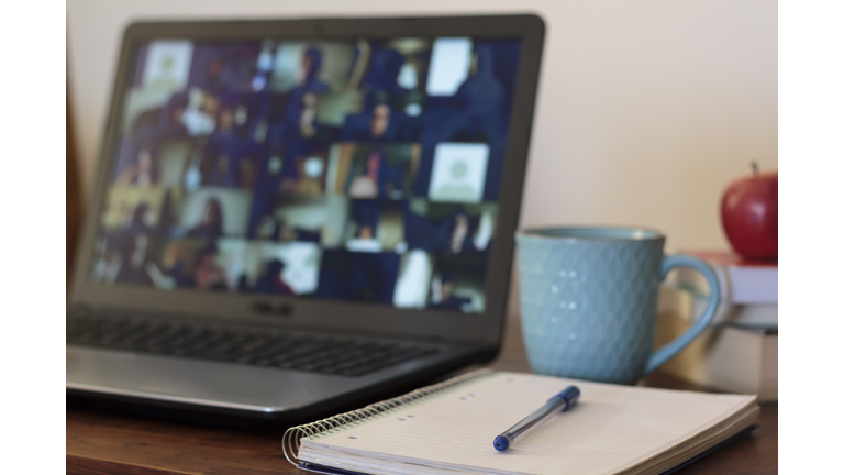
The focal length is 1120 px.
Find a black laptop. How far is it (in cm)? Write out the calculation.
Position in the image: (303, 210)
Endpoints: (69, 339), (537, 75)
Apparent size = sqrt((537 - 69)^2 + (339 - 75)^2) = 537 px
Actual size ≈ 43.0 cm
Depth = focal length * actual size / apparent size = 1120 * 43.0 / 537 = 89.7 cm
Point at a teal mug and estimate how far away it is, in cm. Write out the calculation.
Position in the image: (599, 300)
Endpoints: (520, 289), (713, 316)
Apparent size = sqrt((713 - 520)^2 + (316 - 289)^2) = 195 px
Actual size ≈ 13.3 cm
Depth = focal length * actual size / apparent size = 1120 * 13.3 / 195 = 76.4 cm
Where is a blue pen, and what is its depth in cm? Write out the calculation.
Position in the image: (537, 417)
Endpoints: (495, 446), (579, 389)
Apparent size = sqrt((579 - 495)^2 + (446 - 389)^2) = 102 px
Actual size ≈ 5.8 cm
Depth = focal length * actual size / apparent size = 1120 * 5.8 / 102 = 63.7 cm
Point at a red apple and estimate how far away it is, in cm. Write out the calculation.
Position in the image: (752, 214)
Endpoints: (753, 164), (753, 258)
Apparent size = 258 - 164 = 94 px
Actual size ≈ 6.8 cm
Depth = focal length * actual size / apparent size = 1120 * 6.8 / 94 = 81.0 cm
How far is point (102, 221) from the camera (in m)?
0.976
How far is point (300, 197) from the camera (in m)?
0.909
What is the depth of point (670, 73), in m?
0.987
